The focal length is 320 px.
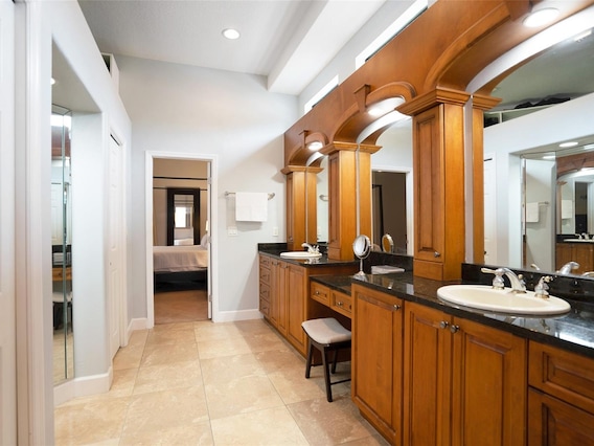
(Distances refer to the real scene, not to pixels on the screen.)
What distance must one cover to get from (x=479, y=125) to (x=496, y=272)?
0.93 metres

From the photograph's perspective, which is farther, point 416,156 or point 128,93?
point 128,93

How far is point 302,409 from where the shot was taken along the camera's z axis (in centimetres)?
211

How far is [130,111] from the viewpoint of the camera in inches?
153

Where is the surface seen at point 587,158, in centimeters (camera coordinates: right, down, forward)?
(136, -30, 148)

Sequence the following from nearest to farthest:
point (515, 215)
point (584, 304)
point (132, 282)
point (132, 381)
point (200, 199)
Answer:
point (584, 304)
point (515, 215)
point (132, 381)
point (132, 282)
point (200, 199)

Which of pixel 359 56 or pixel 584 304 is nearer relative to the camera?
pixel 584 304

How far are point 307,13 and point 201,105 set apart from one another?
181 centimetres

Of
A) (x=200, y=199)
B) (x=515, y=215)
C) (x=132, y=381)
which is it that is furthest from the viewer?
(x=200, y=199)

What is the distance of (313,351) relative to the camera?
8.73 feet

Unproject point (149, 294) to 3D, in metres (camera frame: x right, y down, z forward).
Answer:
(-1.80, 0.87, 3.91)

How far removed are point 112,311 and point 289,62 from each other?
10.4 ft

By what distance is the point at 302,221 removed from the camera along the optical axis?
414 cm

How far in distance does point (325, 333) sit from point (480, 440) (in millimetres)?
1226

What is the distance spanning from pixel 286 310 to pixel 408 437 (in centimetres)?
183

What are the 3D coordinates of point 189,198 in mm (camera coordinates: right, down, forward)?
(-2546, -584, 7626)

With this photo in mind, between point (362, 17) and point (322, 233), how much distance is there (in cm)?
221

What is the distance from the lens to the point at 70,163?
2.36 m

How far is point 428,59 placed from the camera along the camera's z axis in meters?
1.91

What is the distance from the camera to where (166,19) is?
10.4ft

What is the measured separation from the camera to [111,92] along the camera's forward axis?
8.97 ft

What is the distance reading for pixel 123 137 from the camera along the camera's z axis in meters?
3.36

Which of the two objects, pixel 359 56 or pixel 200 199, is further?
pixel 200 199
